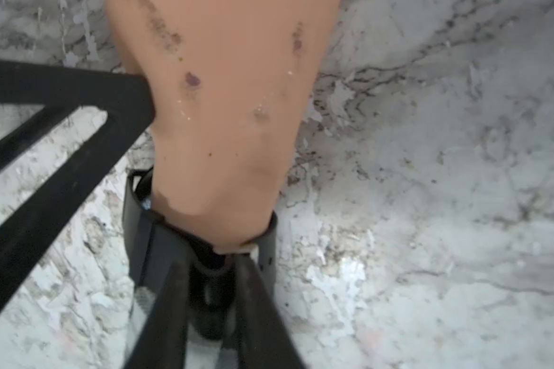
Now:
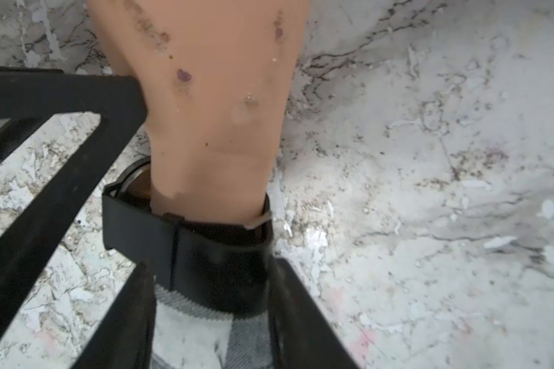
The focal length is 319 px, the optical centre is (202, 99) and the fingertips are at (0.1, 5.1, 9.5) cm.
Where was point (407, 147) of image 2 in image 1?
[465, 177]
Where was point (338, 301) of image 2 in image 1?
[375, 344]
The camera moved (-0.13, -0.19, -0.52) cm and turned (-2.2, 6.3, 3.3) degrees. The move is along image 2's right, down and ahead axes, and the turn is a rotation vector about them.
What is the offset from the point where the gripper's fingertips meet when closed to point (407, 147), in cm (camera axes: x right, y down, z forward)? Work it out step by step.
In image 1: (465, 177)
Lens distortion: small
Corrected for the turn = (465, 177) rotated by (2.2, -6.3, -3.3) degrees = (412, 146)
Shift in x = 412 - 407 = 5 px, too small to triangulate
Depth by eye ≈ 13.7 cm
Right of the camera ≈ 8.8 cm
Down from the camera ≈ 1.9 cm
Offset = (right, down, depth) - fingertips = (8.8, 1.9, 13.7) - (0.1, 5.1, 9.5) = (8.7, -3.2, 4.2) cm
Between the fingers? no
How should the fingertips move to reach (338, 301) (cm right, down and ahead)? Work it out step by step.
In image 1: (375, 344)
Lens distortion: small
Corrected for the turn = (375, 344) rotated by (2.2, -6.3, -3.3) degrees = (340, 305)
Shift in y = 305 - 301 = 4 px, too small to triangulate
Depth by eye ≈ 15.1 cm
Right of the camera ≈ 6.4 cm
Down from the camera ≈ 8.9 cm
Offset = (right, down, depth) - fingertips = (6.4, 8.9, 15.1) - (0.1, 5.1, 9.5) = (6.3, 3.8, 5.6) cm
Between the fingers? no
